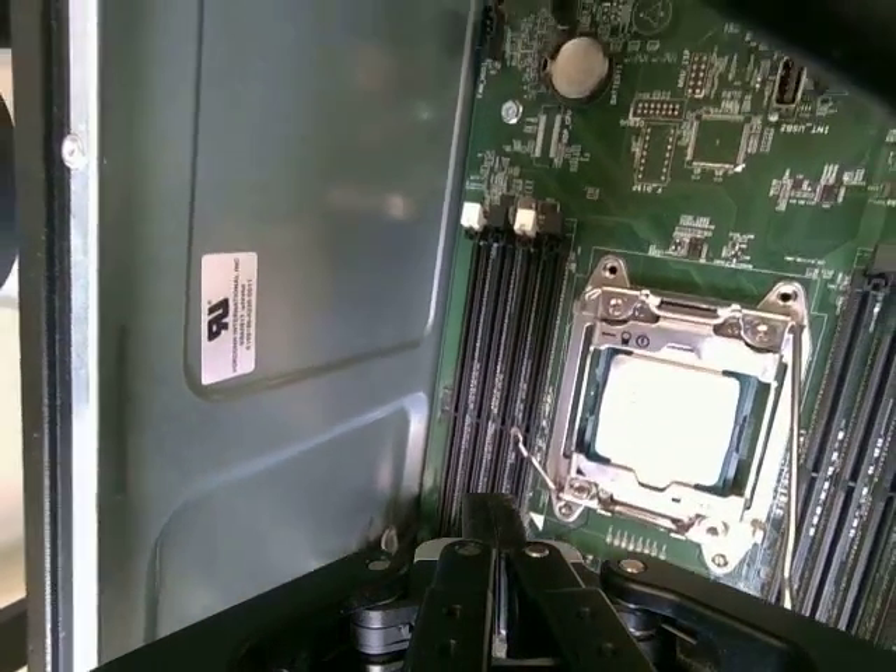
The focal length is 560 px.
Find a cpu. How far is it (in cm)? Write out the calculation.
Pixel: (664, 413)
Edge pixels: (600, 411), (729, 439)
Apparent size = sqrt((729 - 600)**2 + (439 - 411)**2) = 132 px
Real size ~ 4.3 cm
Depth = focal length * real size / apparent size = 560 * 4.3 / 132 = 18.2 cm
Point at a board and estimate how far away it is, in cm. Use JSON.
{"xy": [672, 181], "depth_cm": 18.4}
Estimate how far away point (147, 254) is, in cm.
10.4
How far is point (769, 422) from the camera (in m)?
0.179
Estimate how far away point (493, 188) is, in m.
0.211
